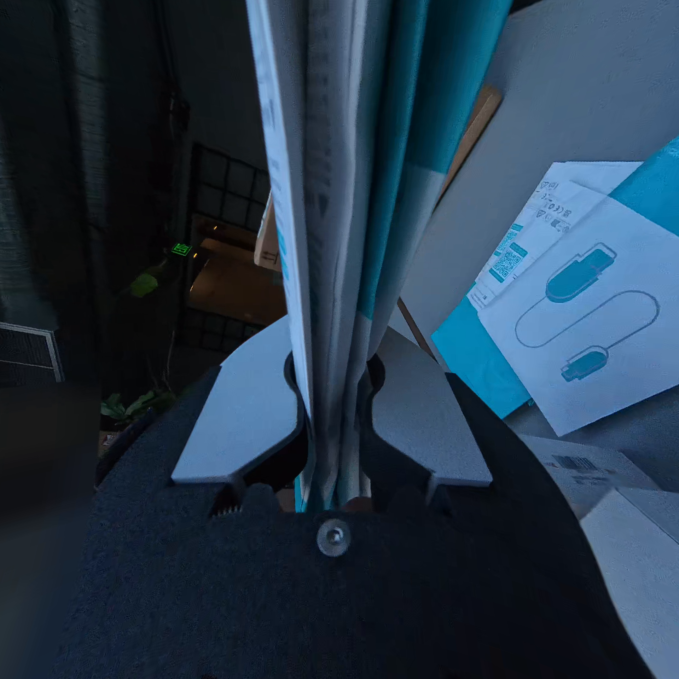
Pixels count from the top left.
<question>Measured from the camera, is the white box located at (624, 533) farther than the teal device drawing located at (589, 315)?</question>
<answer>no</answer>
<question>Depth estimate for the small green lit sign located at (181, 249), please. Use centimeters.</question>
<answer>Maybe 472 centimeters.</answer>
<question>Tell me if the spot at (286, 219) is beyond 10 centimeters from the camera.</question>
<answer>no</answer>
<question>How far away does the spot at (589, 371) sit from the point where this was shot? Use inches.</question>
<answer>Maybe 11 inches.</answer>
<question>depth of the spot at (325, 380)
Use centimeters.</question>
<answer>The spot at (325, 380) sits about 8 centimeters away.</answer>
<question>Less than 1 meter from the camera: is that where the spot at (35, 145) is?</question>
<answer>no</answer>
